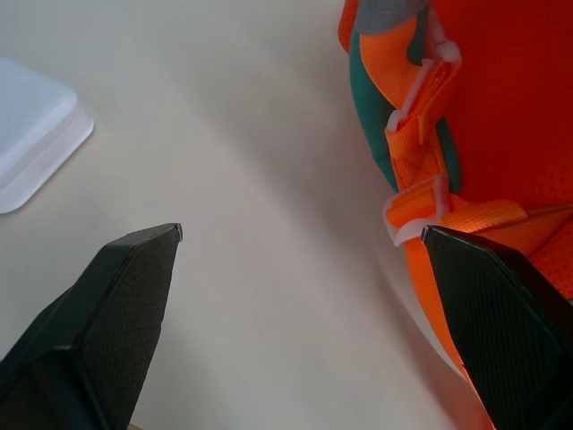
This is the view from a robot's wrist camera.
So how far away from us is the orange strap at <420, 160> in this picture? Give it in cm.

14.2 cm

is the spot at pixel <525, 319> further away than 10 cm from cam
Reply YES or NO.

NO

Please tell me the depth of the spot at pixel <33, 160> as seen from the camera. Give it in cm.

18.2 cm

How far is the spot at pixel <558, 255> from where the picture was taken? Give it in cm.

9.9 cm

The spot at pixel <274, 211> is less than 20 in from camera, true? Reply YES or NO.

YES

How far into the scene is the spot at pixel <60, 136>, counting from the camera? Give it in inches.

7.5 in

